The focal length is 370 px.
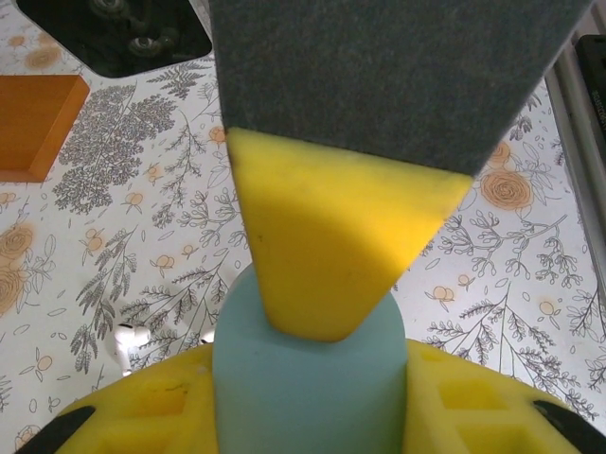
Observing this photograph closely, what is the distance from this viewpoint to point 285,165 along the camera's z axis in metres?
0.05

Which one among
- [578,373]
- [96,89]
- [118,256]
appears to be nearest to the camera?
[578,373]

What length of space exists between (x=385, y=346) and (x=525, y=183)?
0.28 metres

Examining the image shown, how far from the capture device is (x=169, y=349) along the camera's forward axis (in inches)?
9.64

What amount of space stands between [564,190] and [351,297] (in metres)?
0.30

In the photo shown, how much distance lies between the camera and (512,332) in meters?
0.24

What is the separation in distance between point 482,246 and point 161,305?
0.773 ft

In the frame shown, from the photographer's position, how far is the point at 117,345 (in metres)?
0.24

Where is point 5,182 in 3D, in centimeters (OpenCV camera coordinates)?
(-26.8, -4.1, 32.5)

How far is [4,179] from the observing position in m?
0.32

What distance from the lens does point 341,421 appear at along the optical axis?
0.233 ft

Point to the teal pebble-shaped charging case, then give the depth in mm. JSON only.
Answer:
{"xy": [308, 378], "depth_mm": 70}

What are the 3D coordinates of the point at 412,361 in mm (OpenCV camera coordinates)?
(22, 28, 75)

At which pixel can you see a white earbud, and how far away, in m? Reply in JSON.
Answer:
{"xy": [128, 339], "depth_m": 0.238}

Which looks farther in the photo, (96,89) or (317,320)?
(96,89)

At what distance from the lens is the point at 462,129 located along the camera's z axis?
43 mm

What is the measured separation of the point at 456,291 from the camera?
25.3cm

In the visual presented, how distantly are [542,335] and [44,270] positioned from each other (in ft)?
1.17
